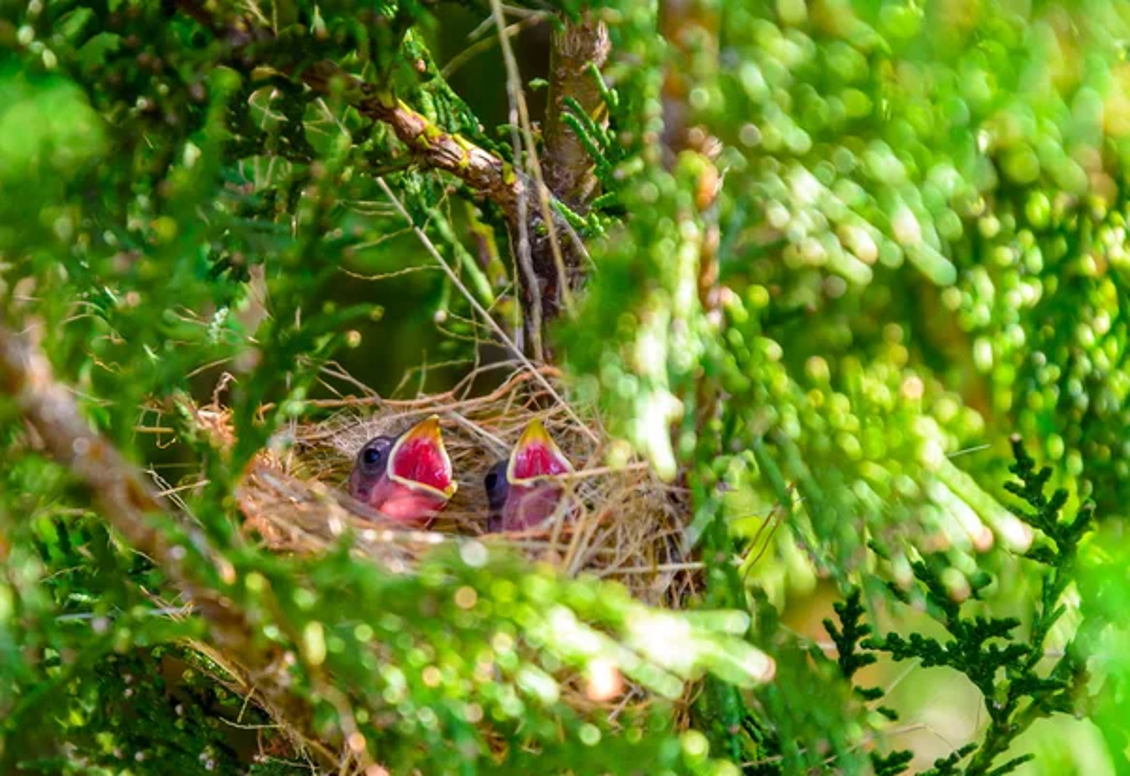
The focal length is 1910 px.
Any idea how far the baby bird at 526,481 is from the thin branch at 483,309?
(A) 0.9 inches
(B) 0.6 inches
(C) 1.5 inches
C

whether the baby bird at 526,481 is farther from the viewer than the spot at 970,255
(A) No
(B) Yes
B

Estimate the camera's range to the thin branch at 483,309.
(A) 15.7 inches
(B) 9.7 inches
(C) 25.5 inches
A

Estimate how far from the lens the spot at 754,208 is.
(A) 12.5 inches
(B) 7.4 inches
A

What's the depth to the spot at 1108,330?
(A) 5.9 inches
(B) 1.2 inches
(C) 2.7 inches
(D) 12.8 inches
D

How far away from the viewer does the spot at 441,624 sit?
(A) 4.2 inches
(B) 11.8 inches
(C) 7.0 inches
B

